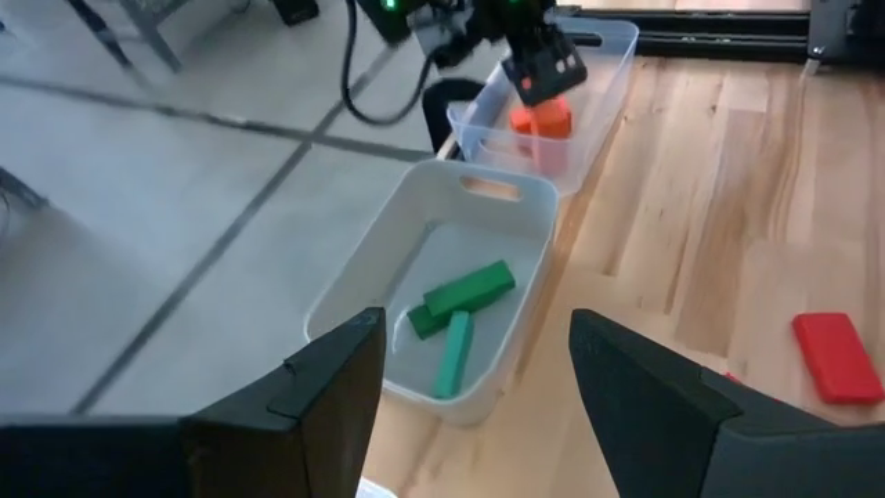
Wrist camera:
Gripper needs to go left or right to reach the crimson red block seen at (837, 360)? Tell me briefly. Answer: Right, as far as I can tell.
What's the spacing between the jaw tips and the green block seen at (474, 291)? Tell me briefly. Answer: My estimate: 26.2cm.
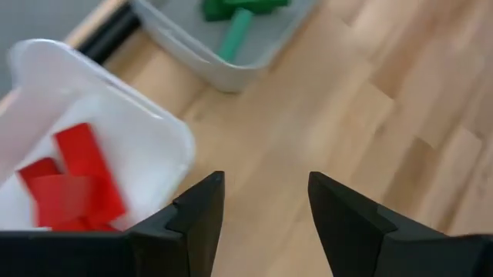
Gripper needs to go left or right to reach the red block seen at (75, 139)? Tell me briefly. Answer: Left, as far as I can tell.
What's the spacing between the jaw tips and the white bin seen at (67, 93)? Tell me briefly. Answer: My estimate: 21.6cm.
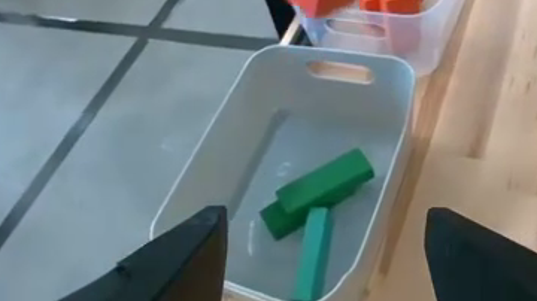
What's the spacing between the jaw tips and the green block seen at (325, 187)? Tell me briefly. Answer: My estimate: 26.0cm.
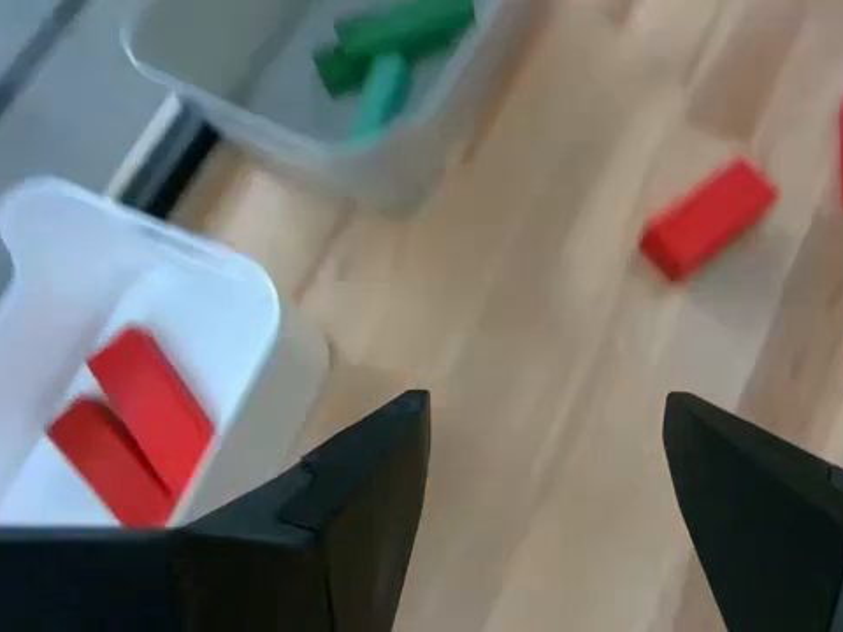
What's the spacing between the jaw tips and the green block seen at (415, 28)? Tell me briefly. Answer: My estimate: 27.1cm.
